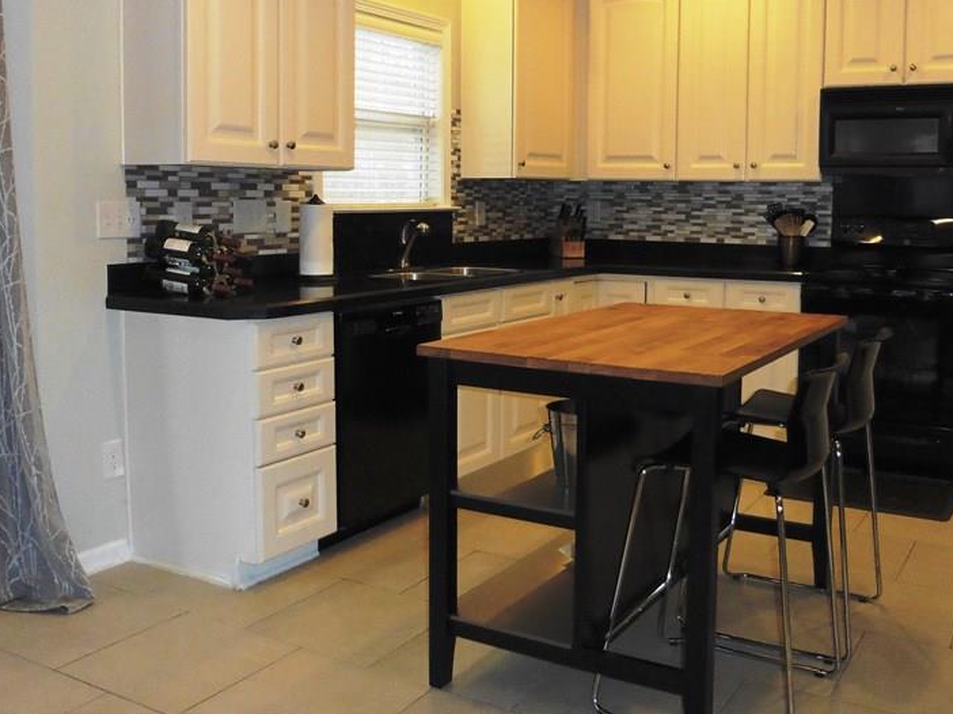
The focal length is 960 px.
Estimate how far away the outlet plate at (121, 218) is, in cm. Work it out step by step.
Edge pixels: (94, 218), (141, 218)
Actual span: about 15.8 cm
Span in pixels = 141 - 94 = 47 px
Distance from the camera = focal length * actual span / span in pixels = 960 * 15.8 / 47 = 322.7 cm
